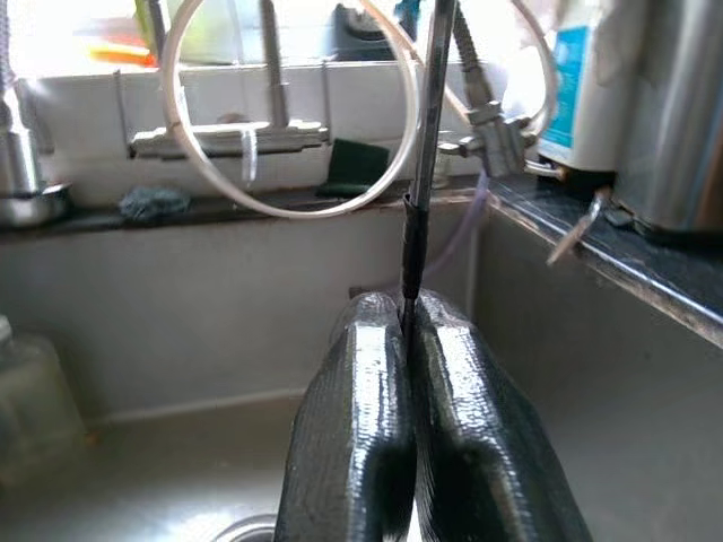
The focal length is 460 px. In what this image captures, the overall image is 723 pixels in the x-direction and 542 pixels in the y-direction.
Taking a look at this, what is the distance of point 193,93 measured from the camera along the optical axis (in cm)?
43.9

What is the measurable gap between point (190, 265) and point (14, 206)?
0.16 m

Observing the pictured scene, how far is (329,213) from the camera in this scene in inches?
17.13

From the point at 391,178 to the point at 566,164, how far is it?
0.17m

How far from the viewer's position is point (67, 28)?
44.6 cm

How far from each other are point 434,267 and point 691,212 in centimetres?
24.2

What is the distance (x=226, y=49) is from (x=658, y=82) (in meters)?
0.37

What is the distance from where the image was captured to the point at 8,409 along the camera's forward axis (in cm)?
40.6

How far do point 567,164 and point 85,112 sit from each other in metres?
0.46

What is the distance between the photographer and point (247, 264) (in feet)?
1.50

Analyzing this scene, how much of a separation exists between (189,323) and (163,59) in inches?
9.88

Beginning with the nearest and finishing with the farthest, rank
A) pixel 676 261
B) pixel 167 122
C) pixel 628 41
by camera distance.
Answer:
pixel 676 261 → pixel 628 41 → pixel 167 122

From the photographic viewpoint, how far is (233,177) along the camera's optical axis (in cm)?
43.3

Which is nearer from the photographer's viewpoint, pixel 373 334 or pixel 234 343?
pixel 373 334

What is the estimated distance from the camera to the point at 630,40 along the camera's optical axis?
344 mm

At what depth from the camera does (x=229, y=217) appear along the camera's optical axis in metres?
0.43

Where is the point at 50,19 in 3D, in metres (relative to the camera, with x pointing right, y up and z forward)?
(-0.305, 0.246, 0.437)

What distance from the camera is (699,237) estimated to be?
315mm

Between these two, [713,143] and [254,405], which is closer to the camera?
[713,143]

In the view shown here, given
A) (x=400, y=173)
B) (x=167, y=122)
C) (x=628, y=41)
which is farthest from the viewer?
(x=400, y=173)

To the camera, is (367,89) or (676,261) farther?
(367,89)

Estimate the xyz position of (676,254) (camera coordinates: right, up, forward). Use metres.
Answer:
(0.212, 0.012, 0.305)

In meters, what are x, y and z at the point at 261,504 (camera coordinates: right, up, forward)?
(-0.094, -0.211, 0.412)
